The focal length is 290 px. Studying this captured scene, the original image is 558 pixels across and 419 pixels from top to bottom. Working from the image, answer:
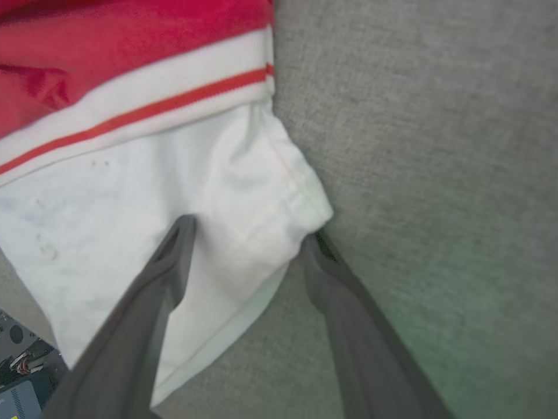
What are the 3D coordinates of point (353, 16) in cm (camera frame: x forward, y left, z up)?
(8.4, -2.2, 5.6)

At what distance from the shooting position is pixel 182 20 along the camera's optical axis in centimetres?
9.0

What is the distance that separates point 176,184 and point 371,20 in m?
0.080

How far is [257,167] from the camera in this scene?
9.7 centimetres

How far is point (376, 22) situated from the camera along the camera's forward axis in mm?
81

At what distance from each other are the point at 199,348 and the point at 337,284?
0.084 metres

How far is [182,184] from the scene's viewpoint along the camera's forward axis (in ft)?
0.337

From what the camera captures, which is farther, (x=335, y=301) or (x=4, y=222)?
(x=4, y=222)

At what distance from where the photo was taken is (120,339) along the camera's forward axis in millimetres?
59

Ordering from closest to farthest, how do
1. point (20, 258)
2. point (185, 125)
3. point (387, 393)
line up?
point (387, 393) < point (185, 125) < point (20, 258)

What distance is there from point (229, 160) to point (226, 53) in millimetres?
35

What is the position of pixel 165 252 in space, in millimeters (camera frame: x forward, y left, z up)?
(86, 36, -13)

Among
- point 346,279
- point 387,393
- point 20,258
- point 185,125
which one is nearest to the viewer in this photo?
point 387,393

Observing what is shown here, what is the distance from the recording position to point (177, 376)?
0.132 m

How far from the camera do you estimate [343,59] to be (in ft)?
0.279

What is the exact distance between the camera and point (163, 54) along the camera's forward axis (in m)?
0.093

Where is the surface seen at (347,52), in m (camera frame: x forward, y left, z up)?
(0.084, -0.020, 0.045)

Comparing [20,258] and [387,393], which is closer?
[387,393]

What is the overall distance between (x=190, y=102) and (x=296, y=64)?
0.125 ft

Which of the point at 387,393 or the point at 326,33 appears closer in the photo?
the point at 387,393

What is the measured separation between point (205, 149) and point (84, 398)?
81mm

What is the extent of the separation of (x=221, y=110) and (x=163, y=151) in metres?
0.027

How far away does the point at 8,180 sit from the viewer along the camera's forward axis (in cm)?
11.8
